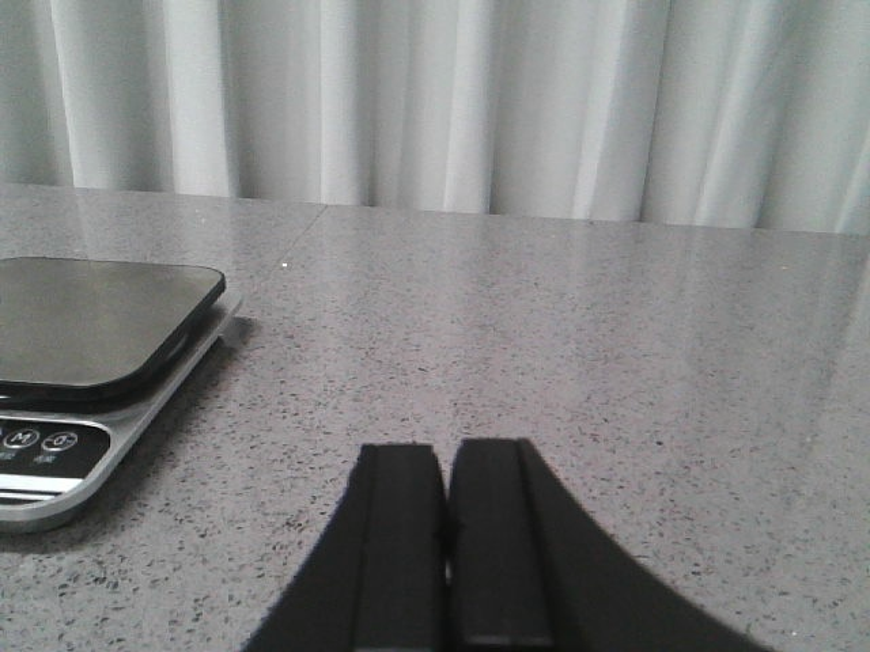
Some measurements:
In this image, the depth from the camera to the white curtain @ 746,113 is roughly 66 cm.
